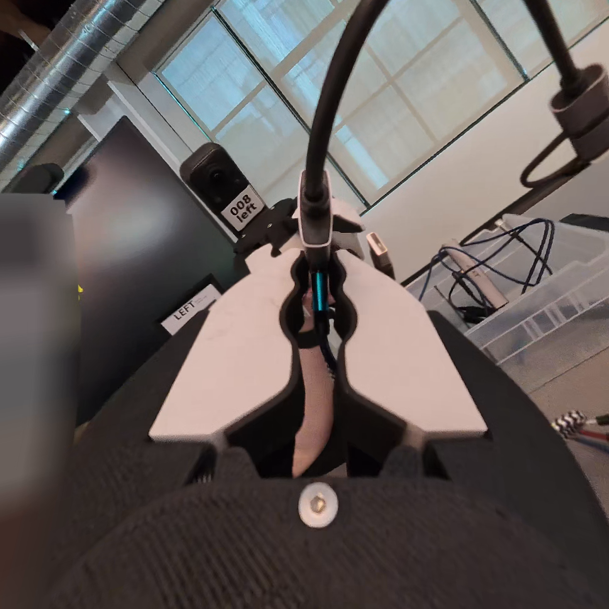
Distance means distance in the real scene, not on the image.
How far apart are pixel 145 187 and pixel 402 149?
2.086 m

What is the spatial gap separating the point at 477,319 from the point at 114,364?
1.862m

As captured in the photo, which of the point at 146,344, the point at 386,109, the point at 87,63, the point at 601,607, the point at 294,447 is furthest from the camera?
the point at 386,109

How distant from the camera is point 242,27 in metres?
2.525

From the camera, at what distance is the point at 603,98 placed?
12.0cm

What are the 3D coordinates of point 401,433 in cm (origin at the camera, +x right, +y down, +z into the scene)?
(1.9, 2.4, 6.7)

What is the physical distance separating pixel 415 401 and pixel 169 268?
5.540 ft

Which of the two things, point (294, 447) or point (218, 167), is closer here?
point (218, 167)

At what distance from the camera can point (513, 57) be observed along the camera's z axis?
230.5cm

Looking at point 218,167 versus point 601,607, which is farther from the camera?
point 218,167

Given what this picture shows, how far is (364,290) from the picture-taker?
10.2cm

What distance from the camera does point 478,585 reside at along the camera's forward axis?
0.148ft

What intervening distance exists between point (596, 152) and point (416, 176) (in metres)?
2.829

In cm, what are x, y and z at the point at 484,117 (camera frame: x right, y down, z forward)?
(142.5, -148.6, 242.2)

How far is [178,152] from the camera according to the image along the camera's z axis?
8.537ft

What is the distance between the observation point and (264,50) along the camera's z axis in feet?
8.407

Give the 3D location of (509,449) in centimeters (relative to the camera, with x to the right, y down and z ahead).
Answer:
(3.8, 2.6, 6.2)

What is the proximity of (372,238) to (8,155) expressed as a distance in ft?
10.518

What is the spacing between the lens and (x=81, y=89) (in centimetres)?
223.9

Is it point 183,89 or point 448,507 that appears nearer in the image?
point 448,507

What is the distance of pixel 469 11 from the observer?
2264mm

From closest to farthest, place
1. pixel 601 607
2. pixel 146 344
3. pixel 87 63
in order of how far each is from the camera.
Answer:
pixel 601 607, pixel 146 344, pixel 87 63

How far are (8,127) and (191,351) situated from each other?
3175mm
